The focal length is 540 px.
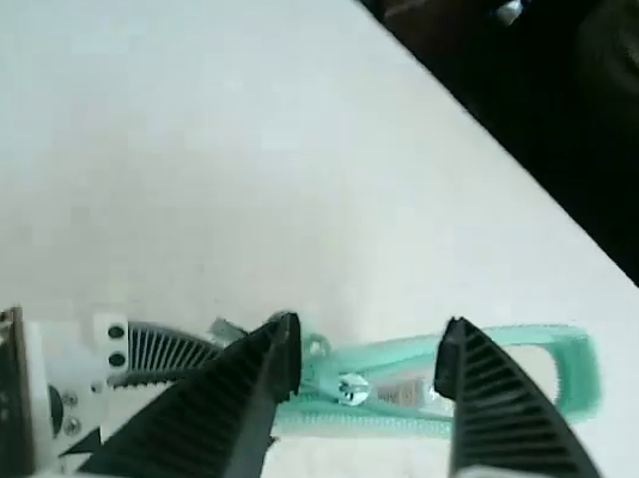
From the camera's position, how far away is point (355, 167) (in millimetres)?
430

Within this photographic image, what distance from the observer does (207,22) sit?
1.484 ft

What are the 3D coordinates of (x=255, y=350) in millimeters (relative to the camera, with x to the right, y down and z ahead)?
(-14, 24, 116)

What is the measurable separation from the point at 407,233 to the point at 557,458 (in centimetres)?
33.6

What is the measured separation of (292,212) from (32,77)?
0.207 m

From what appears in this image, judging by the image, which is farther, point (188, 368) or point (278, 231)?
point (278, 231)

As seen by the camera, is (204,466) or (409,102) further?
(409,102)

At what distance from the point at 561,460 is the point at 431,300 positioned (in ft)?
1.049

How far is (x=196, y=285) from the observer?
14.17 inches

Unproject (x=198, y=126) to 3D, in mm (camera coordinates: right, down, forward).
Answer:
(-91, -85, 409)

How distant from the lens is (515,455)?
3.37 inches

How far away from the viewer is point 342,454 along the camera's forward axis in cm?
34.2

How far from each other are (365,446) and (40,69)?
348 mm

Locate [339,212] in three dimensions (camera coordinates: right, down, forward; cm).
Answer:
(1.5, -2.0, 40.9)

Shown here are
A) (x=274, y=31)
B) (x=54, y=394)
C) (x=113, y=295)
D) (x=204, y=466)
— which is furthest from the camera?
(x=274, y=31)

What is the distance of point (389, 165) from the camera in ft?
1.437

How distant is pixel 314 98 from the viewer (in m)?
0.447

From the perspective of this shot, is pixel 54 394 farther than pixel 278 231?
No

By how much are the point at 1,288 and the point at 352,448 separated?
0.775ft

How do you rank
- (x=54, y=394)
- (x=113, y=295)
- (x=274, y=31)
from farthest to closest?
1. (x=274, y=31)
2. (x=113, y=295)
3. (x=54, y=394)

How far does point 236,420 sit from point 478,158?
413 millimetres

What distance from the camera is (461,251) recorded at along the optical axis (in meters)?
0.423

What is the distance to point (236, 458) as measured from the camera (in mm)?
88
